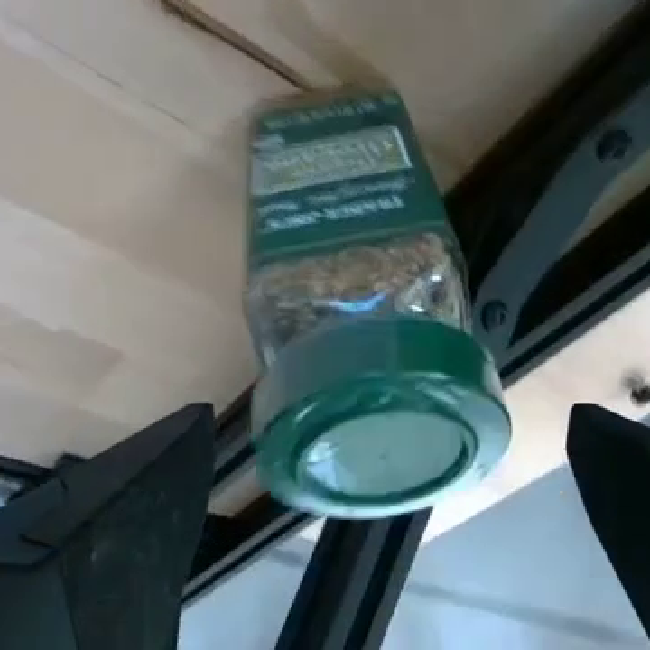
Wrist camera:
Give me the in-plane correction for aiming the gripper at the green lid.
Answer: 4 mm left, 9 mm up
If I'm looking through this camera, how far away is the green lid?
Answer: 96 mm
